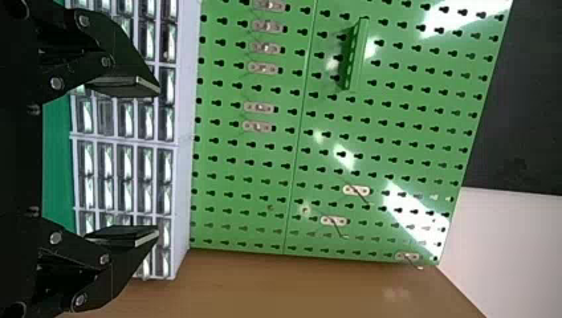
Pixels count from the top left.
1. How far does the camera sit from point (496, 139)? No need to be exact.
approx. 0.95 m
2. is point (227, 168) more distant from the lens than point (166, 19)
yes
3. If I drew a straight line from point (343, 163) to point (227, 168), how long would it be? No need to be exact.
approx. 0.34 m
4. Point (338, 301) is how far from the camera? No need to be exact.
approx. 0.77 m
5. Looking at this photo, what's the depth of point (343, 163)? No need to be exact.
approx. 0.83 m
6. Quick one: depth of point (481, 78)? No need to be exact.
approx. 0.79 m
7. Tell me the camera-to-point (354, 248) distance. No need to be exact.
approx. 0.91 m
